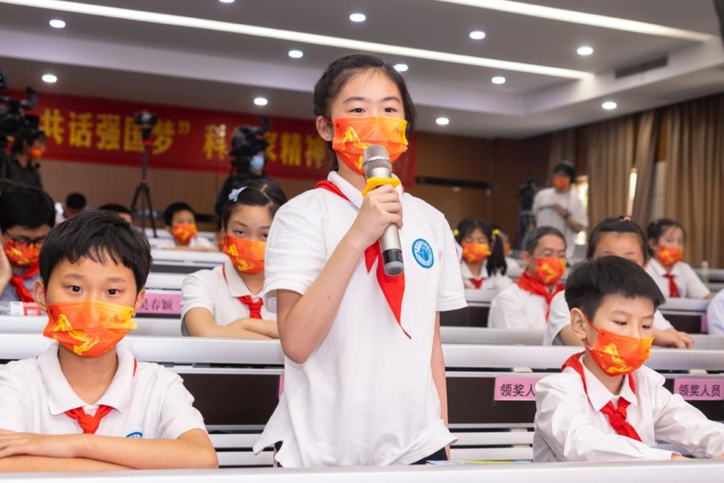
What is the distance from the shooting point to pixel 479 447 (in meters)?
1.90

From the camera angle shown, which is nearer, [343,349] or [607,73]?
[343,349]

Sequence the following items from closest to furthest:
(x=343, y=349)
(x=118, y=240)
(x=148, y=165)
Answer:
(x=343, y=349), (x=118, y=240), (x=148, y=165)

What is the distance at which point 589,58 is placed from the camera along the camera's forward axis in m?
8.69

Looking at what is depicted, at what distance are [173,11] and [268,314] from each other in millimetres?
5993

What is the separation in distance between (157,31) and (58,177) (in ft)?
11.2

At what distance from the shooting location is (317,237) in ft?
4.02

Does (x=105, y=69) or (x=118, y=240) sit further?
(x=105, y=69)

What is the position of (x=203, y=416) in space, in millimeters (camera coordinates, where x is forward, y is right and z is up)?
(1712, -334, -370)

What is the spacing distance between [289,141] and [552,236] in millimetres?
8448

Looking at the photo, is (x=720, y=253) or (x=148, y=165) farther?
(x=148, y=165)

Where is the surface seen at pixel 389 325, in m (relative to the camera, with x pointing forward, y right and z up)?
(1.20, 0.04, -0.12)

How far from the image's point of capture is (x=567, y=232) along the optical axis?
8.71m

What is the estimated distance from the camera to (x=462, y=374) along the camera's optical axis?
1902 millimetres

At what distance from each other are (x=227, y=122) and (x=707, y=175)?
243 inches

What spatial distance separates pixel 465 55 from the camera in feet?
28.6

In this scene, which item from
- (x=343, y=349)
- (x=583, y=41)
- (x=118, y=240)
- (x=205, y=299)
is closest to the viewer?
(x=343, y=349)

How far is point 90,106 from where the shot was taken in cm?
1065

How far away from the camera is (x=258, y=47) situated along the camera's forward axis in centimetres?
872

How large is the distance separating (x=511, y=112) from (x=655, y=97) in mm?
1841

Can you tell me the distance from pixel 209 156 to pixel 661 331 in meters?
9.51

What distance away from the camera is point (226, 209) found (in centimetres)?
244

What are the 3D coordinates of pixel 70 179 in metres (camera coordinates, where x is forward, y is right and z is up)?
(10.80, -3.88, 0.83)
